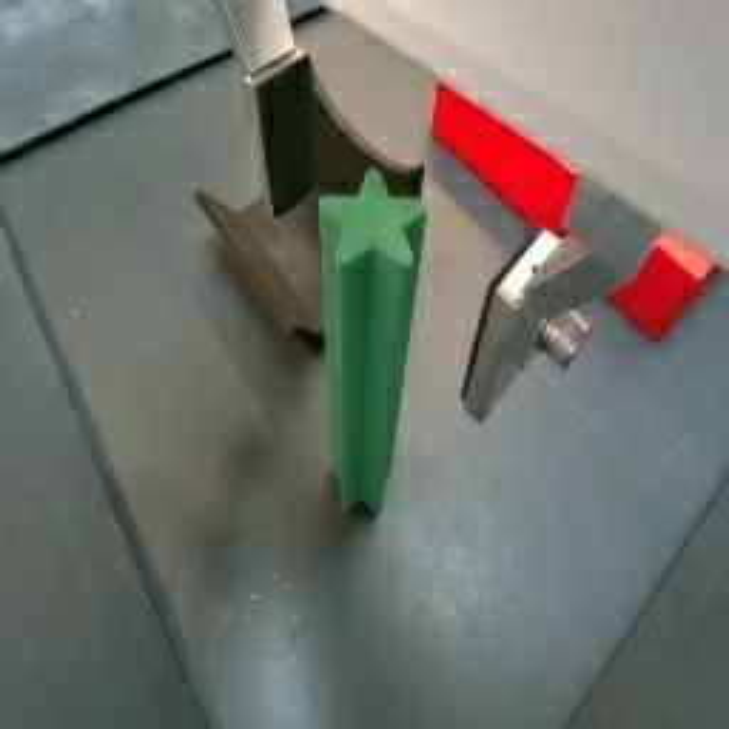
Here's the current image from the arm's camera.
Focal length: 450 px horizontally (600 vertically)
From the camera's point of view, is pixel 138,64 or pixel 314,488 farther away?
Pixel 138,64
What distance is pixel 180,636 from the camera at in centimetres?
22.6 cm
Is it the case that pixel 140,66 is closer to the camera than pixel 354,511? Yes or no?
No
